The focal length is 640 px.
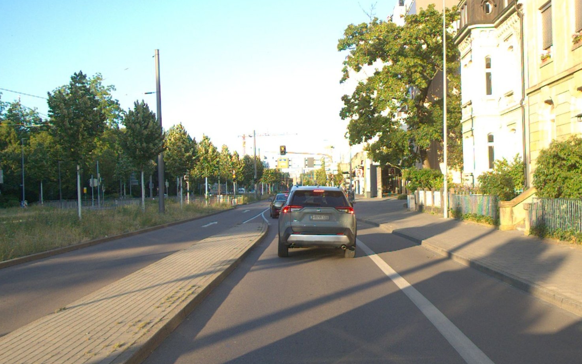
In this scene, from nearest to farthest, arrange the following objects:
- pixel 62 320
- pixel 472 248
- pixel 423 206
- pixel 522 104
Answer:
1. pixel 62 320
2. pixel 472 248
3. pixel 522 104
4. pixel 423 206

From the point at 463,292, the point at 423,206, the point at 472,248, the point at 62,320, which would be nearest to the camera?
the point at 62,320

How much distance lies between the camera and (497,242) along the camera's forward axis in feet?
55.7

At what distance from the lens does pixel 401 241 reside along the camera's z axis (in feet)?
68.3

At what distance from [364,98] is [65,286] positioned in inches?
1378

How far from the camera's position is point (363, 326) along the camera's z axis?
7.40 m

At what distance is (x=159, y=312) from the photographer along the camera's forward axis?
784 cm

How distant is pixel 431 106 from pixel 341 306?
39.5 m

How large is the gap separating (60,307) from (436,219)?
22.5m

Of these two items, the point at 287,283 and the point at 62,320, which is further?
the point at 287,283

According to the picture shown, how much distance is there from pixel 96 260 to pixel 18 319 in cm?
731

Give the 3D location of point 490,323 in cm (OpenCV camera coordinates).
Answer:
(241, 163, 760)

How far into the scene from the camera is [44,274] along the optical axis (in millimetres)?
13153

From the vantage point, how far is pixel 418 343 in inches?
260

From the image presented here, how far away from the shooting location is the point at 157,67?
39.9m

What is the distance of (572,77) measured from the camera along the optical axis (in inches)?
938

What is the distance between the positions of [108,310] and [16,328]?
3.72ft

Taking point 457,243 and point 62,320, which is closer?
point 62,320

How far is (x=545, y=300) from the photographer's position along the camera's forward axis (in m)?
9.22

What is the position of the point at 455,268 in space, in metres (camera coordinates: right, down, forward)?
(3.46, 1.73, 13.23)

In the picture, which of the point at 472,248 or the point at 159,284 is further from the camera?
the point at 472,248

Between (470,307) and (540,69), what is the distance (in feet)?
71.1

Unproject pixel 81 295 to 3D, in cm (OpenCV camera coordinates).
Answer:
(-335, 173, 1043)
